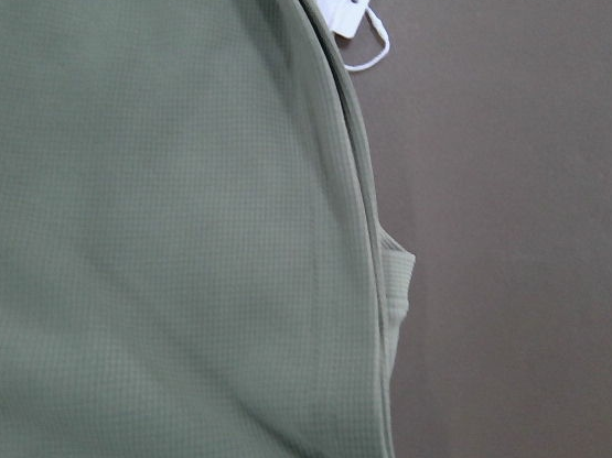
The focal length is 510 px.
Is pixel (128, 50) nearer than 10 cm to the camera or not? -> no
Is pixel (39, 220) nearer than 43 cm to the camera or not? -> yes
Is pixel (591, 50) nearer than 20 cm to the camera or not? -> no
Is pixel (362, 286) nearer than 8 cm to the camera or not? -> no
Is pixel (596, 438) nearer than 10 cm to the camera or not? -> no
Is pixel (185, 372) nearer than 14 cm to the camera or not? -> no
